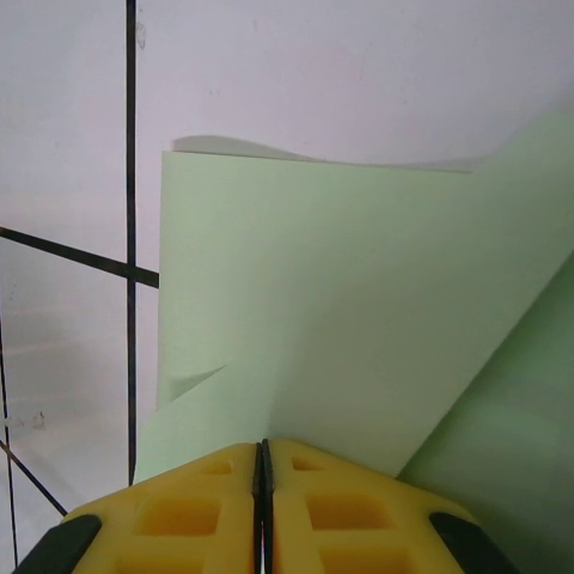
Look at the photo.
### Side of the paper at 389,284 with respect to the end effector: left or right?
For the paper at 389,284, it's right.

